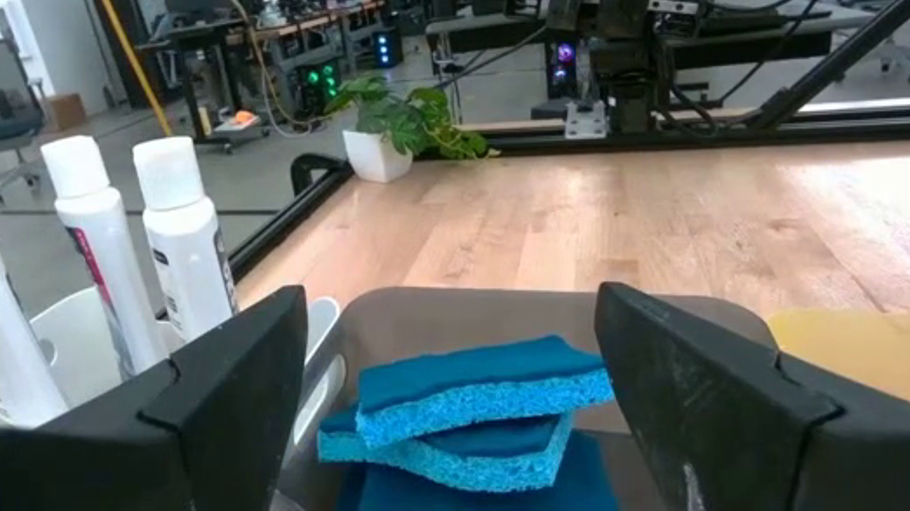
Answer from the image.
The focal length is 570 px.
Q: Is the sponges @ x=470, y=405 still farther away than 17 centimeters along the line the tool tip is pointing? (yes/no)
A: no
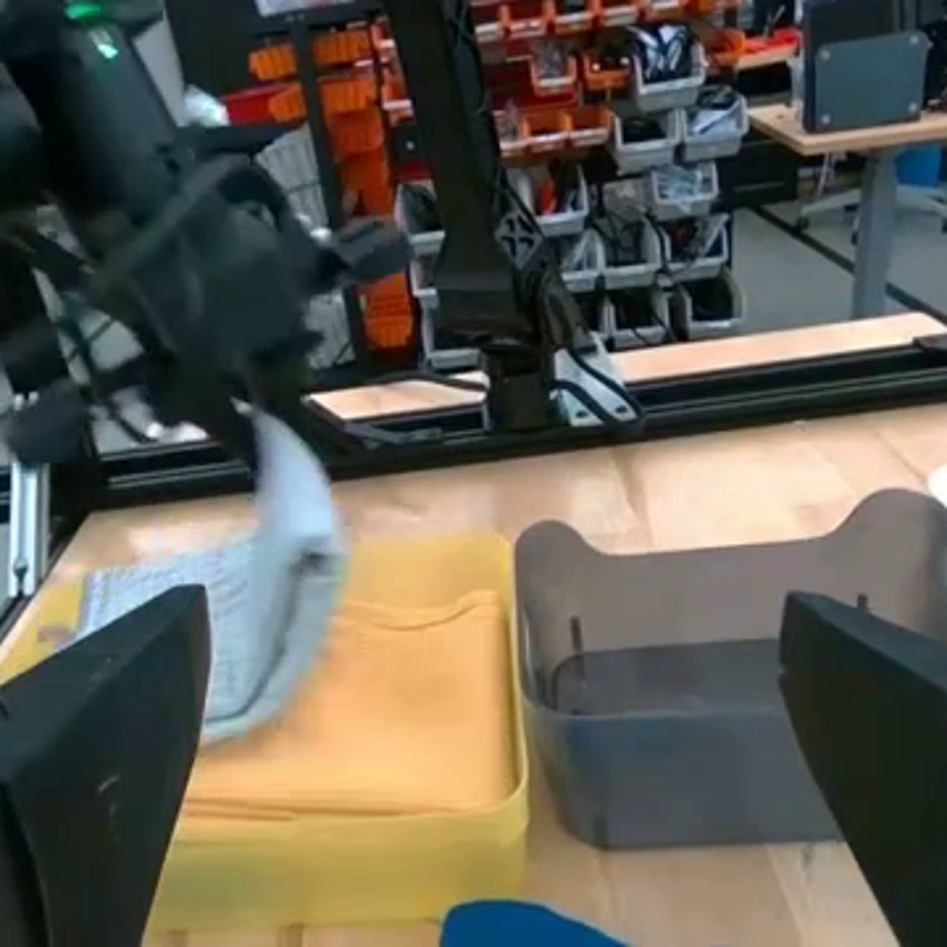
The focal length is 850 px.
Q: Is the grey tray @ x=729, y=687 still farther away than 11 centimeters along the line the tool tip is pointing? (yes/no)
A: yes
